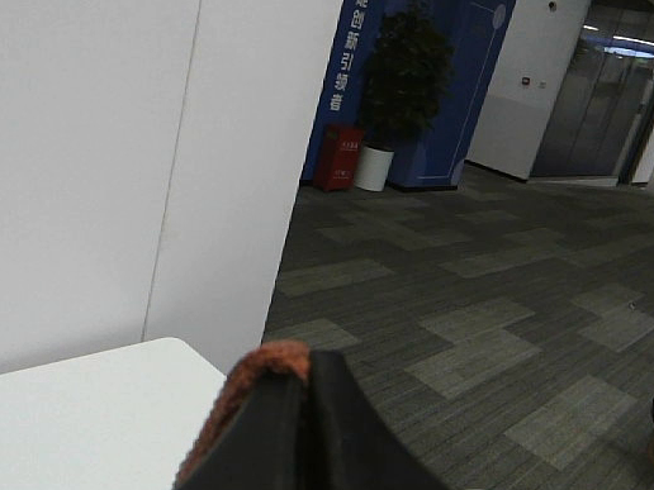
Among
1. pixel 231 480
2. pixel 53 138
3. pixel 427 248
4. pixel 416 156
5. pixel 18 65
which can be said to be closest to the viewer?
pixel 231 480

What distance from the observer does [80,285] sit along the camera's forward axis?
1.072 meters

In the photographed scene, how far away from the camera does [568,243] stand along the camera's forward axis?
5604 millimetres

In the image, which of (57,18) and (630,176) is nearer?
(57,18)

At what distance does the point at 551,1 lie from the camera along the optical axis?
713.1 cm

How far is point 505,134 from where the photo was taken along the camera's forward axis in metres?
7.709

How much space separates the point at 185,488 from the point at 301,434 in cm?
3.0

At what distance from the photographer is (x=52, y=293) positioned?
103.4cm

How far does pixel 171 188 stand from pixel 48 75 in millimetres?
316

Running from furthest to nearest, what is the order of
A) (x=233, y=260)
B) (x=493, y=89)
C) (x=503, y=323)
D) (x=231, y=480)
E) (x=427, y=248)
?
(x=493, y=89) → (x=427, y=248) → (x=503, y=323) → (x=233, y=260) → (x=231, y=480)

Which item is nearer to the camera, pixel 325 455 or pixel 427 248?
pixel 325 455

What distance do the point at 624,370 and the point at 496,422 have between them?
118.1 centimetres

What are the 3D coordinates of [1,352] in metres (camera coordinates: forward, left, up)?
(1.005, 0.527, -0.175)

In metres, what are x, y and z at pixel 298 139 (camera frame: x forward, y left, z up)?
(1.385, 0.064, 0.234)

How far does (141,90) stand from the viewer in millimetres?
1014

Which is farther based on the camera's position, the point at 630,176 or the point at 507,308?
the point at 630,176

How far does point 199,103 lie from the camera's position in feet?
3.668

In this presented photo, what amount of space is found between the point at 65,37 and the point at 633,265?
5399 millimetres

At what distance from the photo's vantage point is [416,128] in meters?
5.948

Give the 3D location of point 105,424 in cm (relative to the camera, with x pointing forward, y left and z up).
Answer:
(94.3, 33.4, -27.2)

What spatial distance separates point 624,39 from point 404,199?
12.863 feet

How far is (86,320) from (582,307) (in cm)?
376.0

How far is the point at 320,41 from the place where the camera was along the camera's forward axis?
4.316ft
